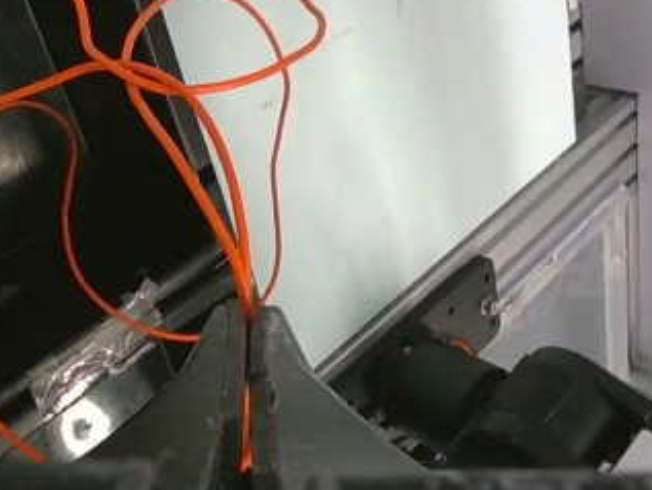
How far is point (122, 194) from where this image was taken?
325 millimetres

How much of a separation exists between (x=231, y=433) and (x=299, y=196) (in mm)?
342

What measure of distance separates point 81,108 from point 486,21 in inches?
11.39

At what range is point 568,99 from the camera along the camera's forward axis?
23.75 inches

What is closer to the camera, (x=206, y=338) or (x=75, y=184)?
(x=206, y=338)

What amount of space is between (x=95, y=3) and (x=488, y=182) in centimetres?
35.2

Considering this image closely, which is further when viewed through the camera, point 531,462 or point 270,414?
point 531,462

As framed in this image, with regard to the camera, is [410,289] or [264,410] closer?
[264,410]

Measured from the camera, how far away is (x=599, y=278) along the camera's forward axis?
2.316 ft

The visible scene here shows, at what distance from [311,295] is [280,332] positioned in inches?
13.00

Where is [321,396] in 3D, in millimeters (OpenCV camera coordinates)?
(-1, 19, 100)

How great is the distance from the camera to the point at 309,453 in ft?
0.268

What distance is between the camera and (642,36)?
615 millimetres

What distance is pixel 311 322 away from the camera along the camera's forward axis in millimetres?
465

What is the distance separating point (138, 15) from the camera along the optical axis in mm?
244

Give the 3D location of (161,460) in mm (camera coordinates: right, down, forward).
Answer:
(-16, 21, 79)

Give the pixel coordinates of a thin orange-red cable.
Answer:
[239, 254]

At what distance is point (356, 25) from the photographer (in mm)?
425
